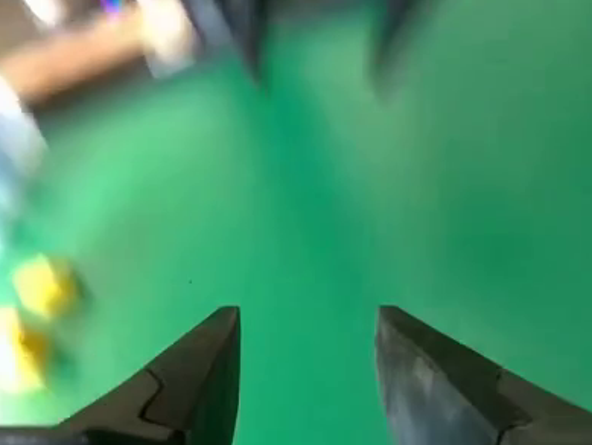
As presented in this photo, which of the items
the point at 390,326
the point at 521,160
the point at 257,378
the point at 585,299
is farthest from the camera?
the point at 521,160

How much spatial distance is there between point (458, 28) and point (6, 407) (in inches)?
16.79

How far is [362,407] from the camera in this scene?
237mm

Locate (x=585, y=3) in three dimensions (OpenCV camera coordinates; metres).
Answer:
(0.195, -0.148, 0.350)

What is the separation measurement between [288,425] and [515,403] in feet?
0.65

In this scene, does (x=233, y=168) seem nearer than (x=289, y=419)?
No

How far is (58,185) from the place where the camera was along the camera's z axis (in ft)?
1.54

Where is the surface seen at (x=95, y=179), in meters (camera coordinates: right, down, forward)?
(-0.188, -0.040, 0.452)

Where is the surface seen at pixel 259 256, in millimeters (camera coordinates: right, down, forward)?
(-24, 23, 320)

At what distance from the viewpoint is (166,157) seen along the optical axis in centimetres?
42.8

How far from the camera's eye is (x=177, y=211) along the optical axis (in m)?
0.38

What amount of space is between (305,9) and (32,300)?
1.111 ft

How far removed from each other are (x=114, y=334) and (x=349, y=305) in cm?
16.3

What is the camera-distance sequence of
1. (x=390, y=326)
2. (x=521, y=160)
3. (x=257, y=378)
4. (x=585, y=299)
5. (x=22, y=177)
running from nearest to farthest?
1. (x=390, y=326)
2. (x=585, y=299)
3. (x=257, y=378)
4. (x=521, y=160)
5. (x=22, y=177)

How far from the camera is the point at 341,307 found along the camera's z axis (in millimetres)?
275

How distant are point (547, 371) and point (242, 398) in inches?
5.86

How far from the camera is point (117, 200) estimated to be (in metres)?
0.42

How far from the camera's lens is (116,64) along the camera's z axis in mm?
553

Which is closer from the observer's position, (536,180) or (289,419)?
(289,419)

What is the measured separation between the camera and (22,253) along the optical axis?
1.392 feet

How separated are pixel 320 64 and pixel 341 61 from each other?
20 mm

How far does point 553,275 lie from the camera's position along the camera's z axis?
244mm

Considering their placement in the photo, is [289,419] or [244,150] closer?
[289,419]
